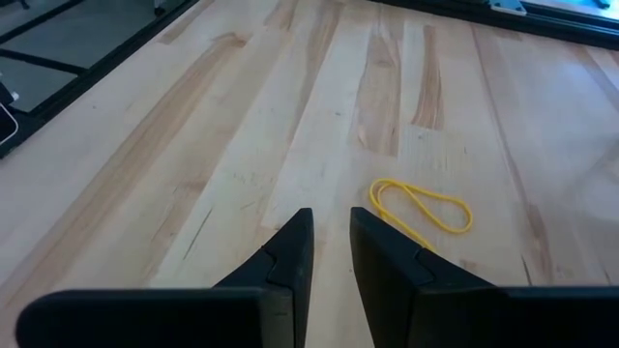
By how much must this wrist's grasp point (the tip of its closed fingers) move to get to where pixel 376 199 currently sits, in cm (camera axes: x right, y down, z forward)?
(3.9, 0.0, 12.1)

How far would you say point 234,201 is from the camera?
21.5 cm

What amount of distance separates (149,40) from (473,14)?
442 mm

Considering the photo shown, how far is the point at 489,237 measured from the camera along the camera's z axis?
0.219 meters

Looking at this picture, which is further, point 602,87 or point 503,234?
point 602,87

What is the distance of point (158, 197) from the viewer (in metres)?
0.210

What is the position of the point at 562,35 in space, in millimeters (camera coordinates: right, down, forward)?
(369, -201, 453)

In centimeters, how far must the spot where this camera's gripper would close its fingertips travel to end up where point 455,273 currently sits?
4.9

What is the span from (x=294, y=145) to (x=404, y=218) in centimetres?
10.2

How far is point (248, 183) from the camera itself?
0.743 feet

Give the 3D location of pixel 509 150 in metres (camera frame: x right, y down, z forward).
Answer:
(0.181, -0.021, 0.282)

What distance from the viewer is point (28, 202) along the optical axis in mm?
198

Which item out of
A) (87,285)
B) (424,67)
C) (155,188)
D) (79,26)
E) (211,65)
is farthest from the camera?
(79,26)

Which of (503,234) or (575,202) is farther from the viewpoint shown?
(575,202)

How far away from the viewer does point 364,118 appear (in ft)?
0.950

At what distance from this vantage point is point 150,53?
1.055 ft

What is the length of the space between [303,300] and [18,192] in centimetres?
22.7

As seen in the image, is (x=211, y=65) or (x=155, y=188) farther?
(x=211, y=65)

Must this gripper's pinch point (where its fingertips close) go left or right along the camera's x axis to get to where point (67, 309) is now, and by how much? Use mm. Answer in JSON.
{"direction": "left", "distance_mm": 36}

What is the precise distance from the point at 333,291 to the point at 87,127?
22.4 cm

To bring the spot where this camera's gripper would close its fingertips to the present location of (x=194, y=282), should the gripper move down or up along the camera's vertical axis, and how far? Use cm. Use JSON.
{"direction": "down", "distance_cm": 4.3}

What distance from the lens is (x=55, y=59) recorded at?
155.7 centimetres

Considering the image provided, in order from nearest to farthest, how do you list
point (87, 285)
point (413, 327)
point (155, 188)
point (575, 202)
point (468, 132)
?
point (413, 327)
point (87, 285)
point (155, 188)
point (575, 202)
point (468, 132)

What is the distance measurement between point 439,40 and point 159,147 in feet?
1.218

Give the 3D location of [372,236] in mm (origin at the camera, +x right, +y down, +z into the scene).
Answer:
(17, 17, 84)

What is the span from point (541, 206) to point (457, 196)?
6.7cm

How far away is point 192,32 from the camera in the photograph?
0.359m
